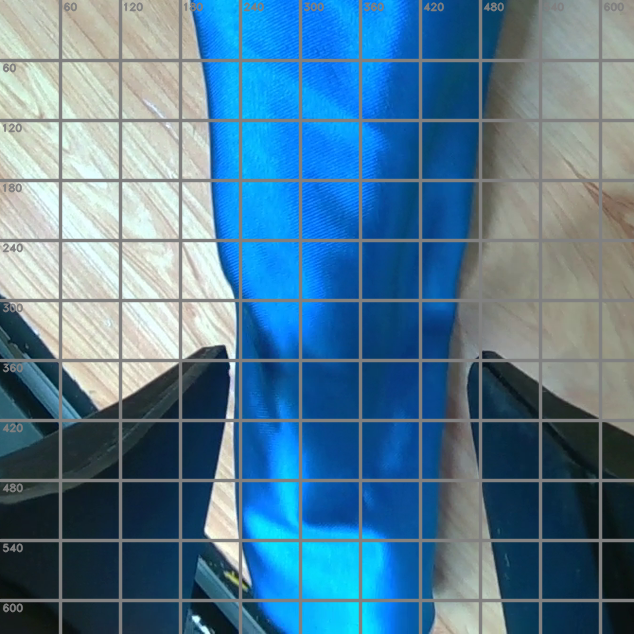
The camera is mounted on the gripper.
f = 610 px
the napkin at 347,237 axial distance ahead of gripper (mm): 12
